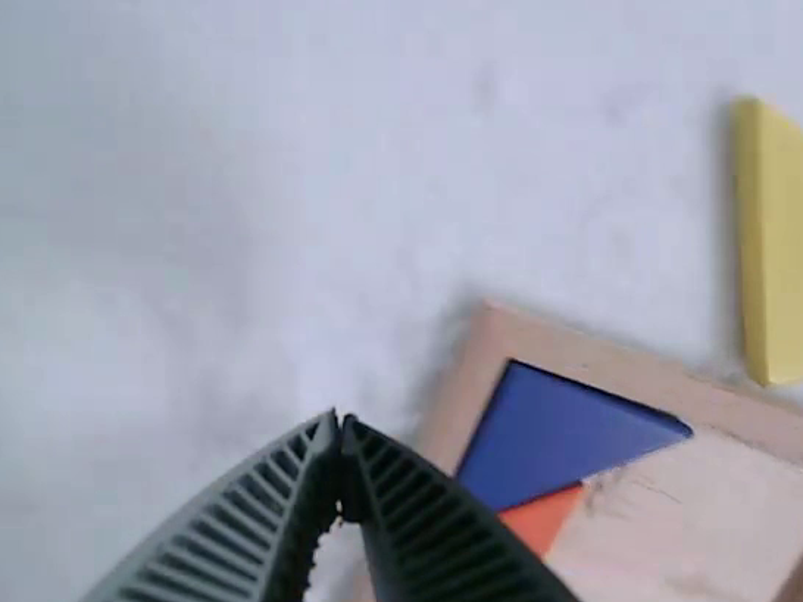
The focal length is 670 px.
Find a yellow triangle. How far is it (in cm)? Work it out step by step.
Location: (790, 180)
Edges: (789, 122), (798, 378)
Apparent span = √((798 − 789)² + (378 − 122)²) = 256 px
Physical span ≈ 5.6 cm
Depth = focal length × physical span ÷ apparent span = 670 × 5.6 ÷ 256 = 14.7 cm
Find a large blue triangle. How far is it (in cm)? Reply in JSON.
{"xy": [550, 430], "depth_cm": 15.3}
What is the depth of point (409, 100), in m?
0.14
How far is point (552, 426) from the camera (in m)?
0.15
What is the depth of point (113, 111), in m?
0.14
